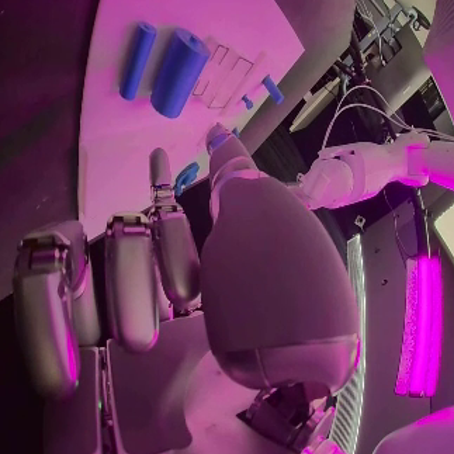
Question: How long would the smooth blue cylinder at pixel (186,56) be if I held it up to a ruler (m)? Round it.
Answer: roughly 0.06 metres

Question: Could you estimate how far the smooth blue cylinder at pixel (186,56) is from the camera (m)? Round it.
Answer: roughly 0.13 metres

